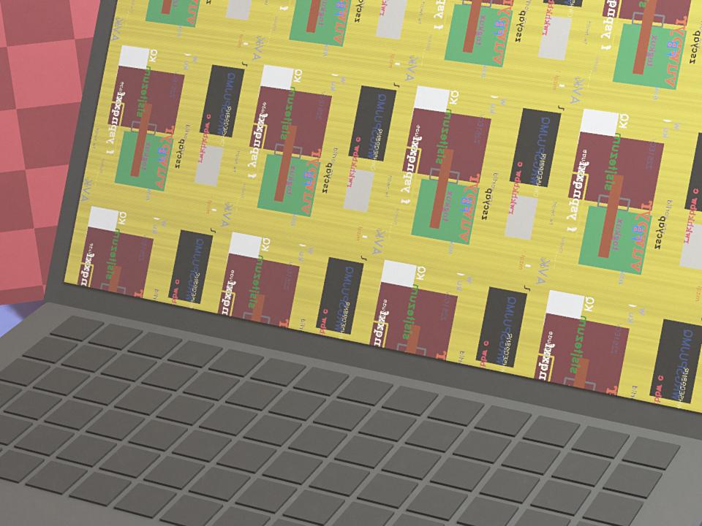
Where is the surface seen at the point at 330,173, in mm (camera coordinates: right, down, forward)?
(-8, -35, 756)

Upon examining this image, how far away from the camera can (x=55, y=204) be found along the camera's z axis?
105.4 cm

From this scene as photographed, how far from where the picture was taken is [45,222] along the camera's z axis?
1058mm

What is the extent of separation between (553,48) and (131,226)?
194mm

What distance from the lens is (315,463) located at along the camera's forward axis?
2.241 ft

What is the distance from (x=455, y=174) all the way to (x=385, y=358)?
0.076 meters

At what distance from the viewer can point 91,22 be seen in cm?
101.1

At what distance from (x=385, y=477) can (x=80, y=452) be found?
114mm

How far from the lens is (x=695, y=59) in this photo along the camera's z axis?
0.696 m

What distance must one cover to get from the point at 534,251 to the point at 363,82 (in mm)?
100

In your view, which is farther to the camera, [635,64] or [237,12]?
[237,12]

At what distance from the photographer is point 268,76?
77.1cm

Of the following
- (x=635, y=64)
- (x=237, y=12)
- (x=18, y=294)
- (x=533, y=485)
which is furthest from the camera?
(x=18, y=294)

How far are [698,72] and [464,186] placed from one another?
9.9 cm

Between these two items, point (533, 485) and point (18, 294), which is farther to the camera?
point (18, 294)

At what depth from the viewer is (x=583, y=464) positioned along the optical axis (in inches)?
26.46

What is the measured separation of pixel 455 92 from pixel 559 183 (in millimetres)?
57

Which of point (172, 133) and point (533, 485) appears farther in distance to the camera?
point (172, 133)

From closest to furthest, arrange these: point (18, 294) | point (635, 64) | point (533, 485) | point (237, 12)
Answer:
1. point (533, 485)
2. point (635, 64)
3. point (237, 12)
4. point (18, 294)

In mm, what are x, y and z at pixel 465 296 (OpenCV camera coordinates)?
(44, 13, 726)

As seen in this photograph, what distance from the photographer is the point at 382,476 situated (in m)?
0.673

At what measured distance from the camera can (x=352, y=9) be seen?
0.758m

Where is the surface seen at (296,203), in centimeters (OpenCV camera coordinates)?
(-2.2, -2.4, 76.1)
